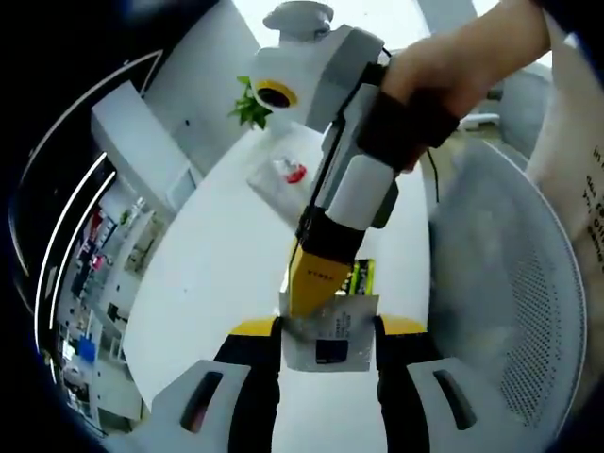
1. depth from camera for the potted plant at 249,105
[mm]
768
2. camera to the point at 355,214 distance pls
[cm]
8.4
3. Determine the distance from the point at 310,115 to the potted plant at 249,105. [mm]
904
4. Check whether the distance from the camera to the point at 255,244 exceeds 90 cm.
nope
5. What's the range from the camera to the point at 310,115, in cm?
11.5
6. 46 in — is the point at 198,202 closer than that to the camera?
yep
